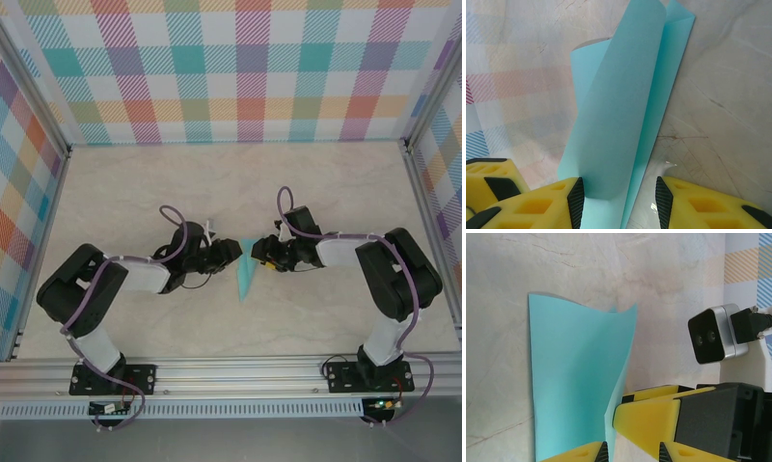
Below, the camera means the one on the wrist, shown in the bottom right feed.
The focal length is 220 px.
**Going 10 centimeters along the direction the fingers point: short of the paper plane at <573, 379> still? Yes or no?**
No

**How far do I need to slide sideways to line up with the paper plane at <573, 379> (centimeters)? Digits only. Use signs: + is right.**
-3.8

